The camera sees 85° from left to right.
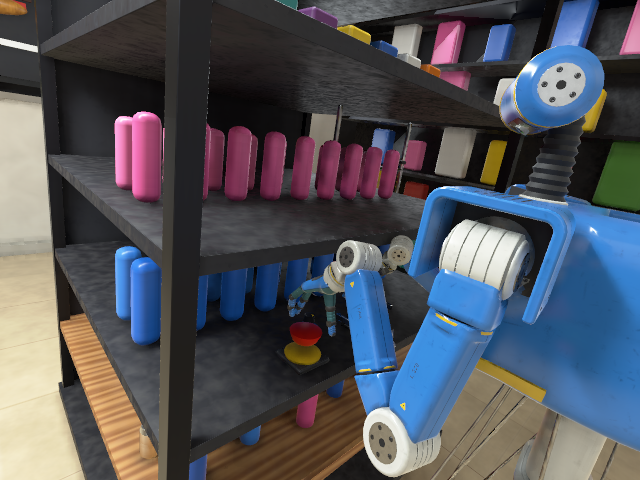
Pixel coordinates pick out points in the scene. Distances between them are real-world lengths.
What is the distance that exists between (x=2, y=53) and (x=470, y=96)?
3922 mm

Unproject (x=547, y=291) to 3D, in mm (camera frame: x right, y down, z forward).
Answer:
(284, 64, 436)

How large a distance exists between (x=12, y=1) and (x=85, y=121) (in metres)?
2.435

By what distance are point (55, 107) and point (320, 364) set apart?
1.590 metres

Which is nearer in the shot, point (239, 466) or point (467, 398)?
point (239, 466)

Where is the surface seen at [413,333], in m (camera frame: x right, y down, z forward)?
(0.374, 0.374, 1.394)

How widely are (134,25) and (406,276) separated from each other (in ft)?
5.592

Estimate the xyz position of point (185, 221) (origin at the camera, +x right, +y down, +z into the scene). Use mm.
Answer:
(-229, -32, 593)

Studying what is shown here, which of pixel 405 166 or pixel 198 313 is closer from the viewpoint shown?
pixel 198 313

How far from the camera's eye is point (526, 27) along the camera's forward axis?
9.762ft

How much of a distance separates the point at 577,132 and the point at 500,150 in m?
2.724

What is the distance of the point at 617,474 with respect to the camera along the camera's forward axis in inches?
77.09

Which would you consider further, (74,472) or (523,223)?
(74,472)

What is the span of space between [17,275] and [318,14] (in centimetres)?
357.2

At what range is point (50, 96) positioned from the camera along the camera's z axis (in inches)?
59.81

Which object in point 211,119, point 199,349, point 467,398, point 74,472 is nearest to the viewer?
point 199,349

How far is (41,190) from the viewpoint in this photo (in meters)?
3.617

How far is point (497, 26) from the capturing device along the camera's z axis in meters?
2.927

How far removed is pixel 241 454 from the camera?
3.992ft

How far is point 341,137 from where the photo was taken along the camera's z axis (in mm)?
4749

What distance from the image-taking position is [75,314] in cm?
188.1

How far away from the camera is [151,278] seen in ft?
3.315

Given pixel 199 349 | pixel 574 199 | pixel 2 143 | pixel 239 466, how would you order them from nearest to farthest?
pixel 574 199, pixel 199 349, pixel 239 466, pixel 2 143
